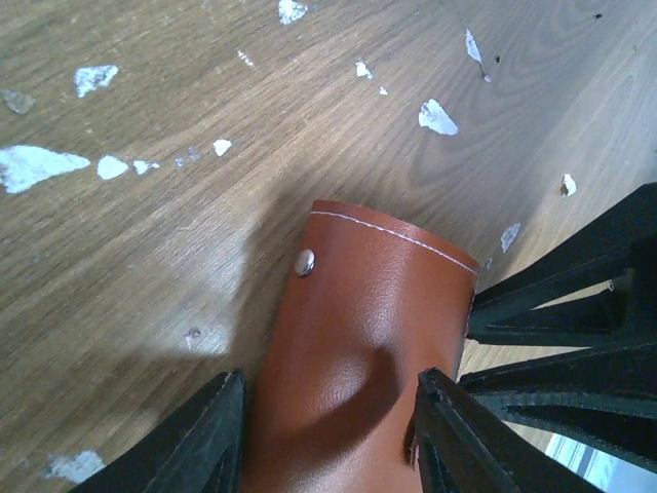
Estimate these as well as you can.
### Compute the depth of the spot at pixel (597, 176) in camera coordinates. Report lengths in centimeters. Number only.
24.3

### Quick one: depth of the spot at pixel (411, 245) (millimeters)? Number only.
94

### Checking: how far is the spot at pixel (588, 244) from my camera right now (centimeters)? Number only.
12.3

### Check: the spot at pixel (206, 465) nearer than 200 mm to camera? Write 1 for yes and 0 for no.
1

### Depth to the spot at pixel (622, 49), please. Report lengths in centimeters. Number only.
24.6

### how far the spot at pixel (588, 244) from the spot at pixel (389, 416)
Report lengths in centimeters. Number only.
8.3

